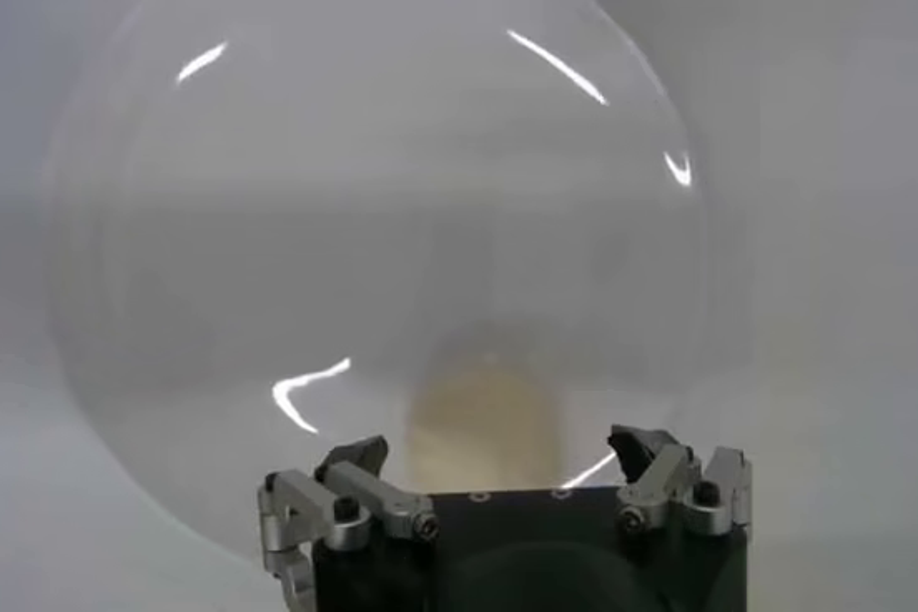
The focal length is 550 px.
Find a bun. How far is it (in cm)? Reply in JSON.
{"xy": [484, 416], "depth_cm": 28.5}
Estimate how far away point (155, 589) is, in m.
0.27
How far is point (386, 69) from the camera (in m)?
0.27
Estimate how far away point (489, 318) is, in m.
0.28
